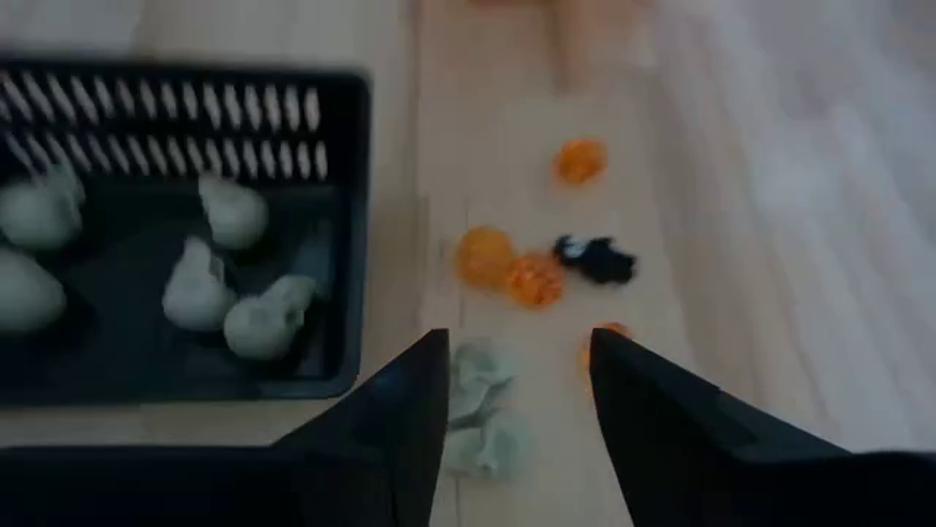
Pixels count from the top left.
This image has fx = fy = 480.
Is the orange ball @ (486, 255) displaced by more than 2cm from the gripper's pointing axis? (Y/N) N.
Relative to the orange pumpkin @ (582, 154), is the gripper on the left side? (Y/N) Y.
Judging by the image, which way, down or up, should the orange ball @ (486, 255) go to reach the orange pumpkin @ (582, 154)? Up.
